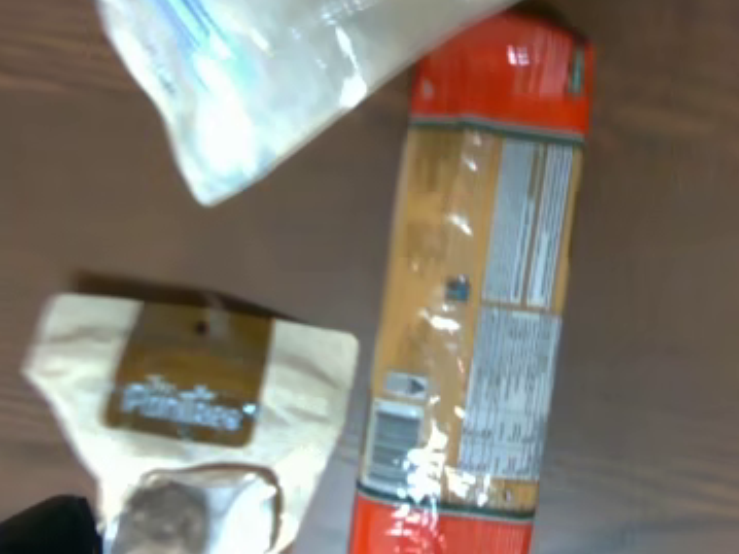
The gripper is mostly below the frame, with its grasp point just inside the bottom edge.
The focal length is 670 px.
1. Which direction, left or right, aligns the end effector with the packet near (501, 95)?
right
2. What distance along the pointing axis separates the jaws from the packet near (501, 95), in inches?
approx. 9.6 inches
